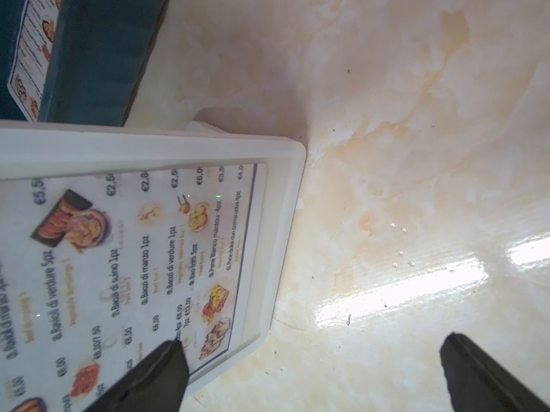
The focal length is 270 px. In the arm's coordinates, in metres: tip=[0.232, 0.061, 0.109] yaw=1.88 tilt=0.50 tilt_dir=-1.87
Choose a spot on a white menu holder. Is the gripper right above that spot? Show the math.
White menu holder: pixel (4, 138)
Going straight down, the gripper lands at: (379, 248)
Offset right in the image ~ -0.081 m
Offset up in the image ~ 0.067 m
Image right, in the arm's axes = (cos(yaw), sin(yaw)) = (cos(1.88), sin(1.88)) = (-0.304, 0.953)
Image up, in the arm's axes = (-sin(yaw), cos(yaw)) = (-0.953, -0.304)
Move = offset right * image right + offset up * image up = -0.081 * (-0.304, 0.953) + 0.067 * (-0.953, -0.304) = (-0.039, -0.098) m
New position = tip + move = (0.232, 0.061) + (-0.039, -0.098) = (0.193, -0.037) m
Length of the move = sqrt((-0.039)**2 + (-0.098)**2) = 0.105 m
Lined up (within 0.02 m)? 0.105 >= 0.02, so no
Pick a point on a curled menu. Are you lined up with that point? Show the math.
Curled menu: pixel (83, 269)
Going straight down, the gripper lands at: (379, 248)
Offset right in the image ~ -0.095 m
Offset up in the image ~ 0.018 m, ignoring height (the point only appears below the landing spot because of the viewpoint)
Image right, in the arm's axes = (cos(yaw), sin(yaw)) = (cos(1.88), sin(1.88)) = (-0.304, 0.953)
Image up, in the arm's axes = (-sin(yaw), cos(yaw)) = (-0.953, -0.304)
Move = offset right * image right + offset up * image up = -0.095 * (-0.304, 0.953) + 0.018 * (-0.953, -0.304) = (0.012, -0.096) m
New position = tip + move = (0.232, 0.061) + (0.012, -0.096) = (0.244, -0.035) m
Length of the move = sqrt(0.012**2 + (-0.096)**2) = 0.097 m
Lined up (within 0.02 m)? 0.097 >= 0.02, so no
